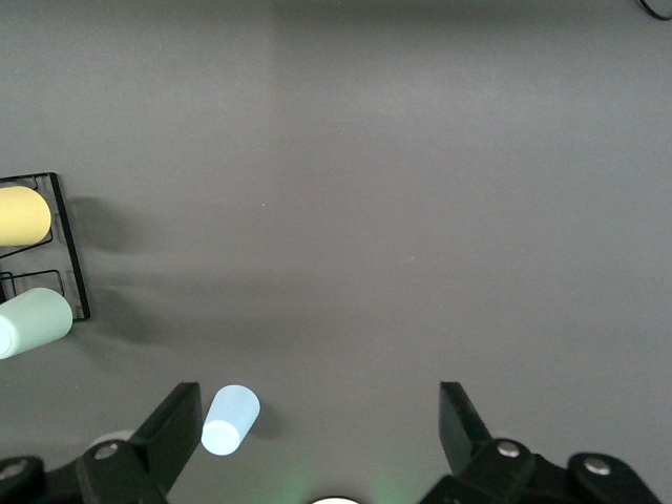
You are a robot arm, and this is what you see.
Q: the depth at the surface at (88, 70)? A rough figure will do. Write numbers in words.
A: Five hundred forty-five millimetres.
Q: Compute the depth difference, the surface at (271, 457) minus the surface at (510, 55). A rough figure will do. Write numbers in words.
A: One hundred fifty-two millimetres.
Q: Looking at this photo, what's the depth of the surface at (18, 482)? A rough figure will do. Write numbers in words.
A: Ninety-three millimetres.
